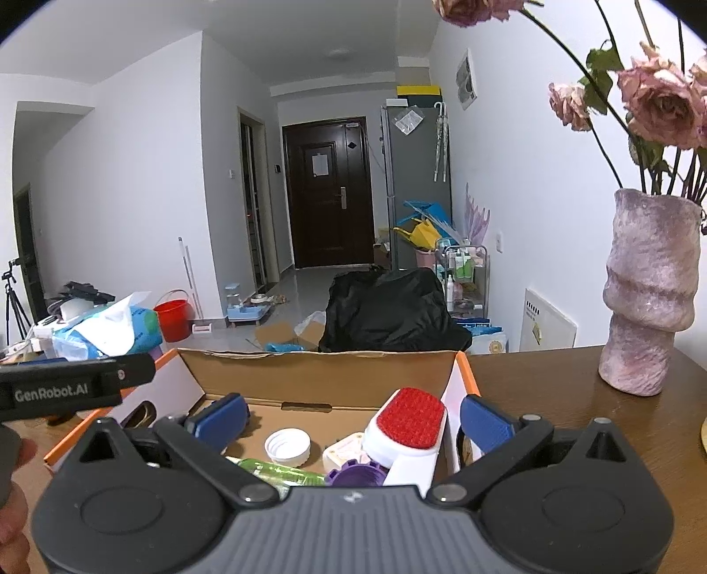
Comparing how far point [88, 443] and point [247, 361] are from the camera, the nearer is point [88, 443].
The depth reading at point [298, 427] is 322 mm.
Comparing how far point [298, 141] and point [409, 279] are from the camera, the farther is point [298, 141].
